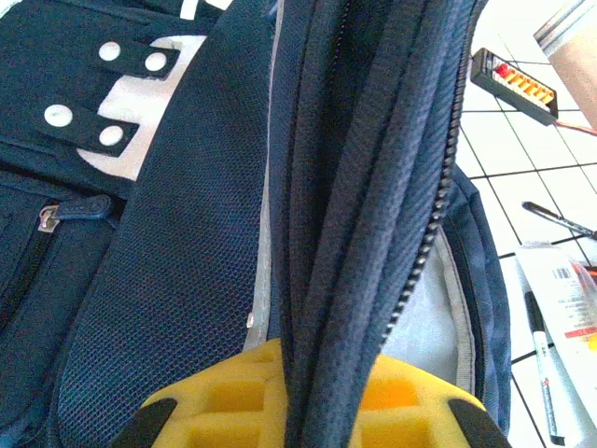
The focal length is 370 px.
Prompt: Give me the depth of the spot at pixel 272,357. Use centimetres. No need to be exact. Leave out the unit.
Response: 8

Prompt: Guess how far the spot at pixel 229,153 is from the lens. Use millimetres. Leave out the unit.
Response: 167

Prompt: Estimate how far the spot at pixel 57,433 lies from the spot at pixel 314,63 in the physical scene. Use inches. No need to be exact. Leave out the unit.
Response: 6

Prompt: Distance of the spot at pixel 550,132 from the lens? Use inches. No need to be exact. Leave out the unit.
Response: 22

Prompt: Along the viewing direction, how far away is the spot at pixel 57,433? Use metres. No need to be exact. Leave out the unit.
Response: 0.13

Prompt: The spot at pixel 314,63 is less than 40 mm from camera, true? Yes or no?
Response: no

